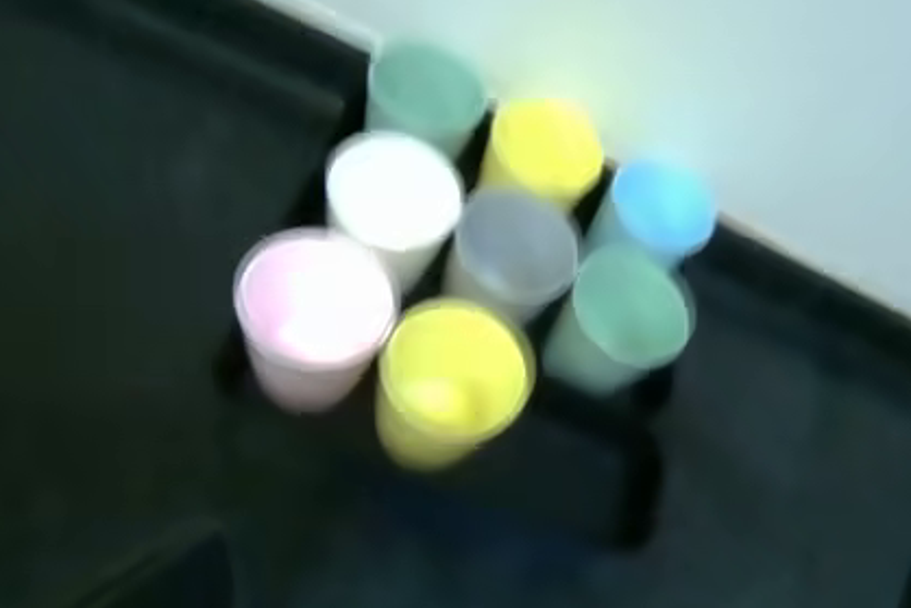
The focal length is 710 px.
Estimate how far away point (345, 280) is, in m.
0.364
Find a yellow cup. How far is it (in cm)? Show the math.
Position in the image: (541, 157)
Opposite edges: (491, 133), (602, 166)
Apparent size = √((602 − 491)² + (166 − 133)²) = 116 px
Real size ≈ 7.4 cm
Distance = focal length × real size ÷ apparent size = 710 × 7.4 ÷ 116 = 45.3 cm
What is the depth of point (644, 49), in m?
0.443
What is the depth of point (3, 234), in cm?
38.9
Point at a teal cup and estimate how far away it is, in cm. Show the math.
Position in the image: (620, 336)
Opposite edges: (592, 393), (654, 261)
Apparent size = √((654 − 592)² + (393 − 261)²) = 146 px
Real size ≈ 8.7 cm
Distance = focal length × real size ÷ apparent size = 710 × 8.7 ÷ 146 = 42.3 cm
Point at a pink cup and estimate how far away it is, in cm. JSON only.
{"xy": [314, 286], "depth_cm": 36.4}
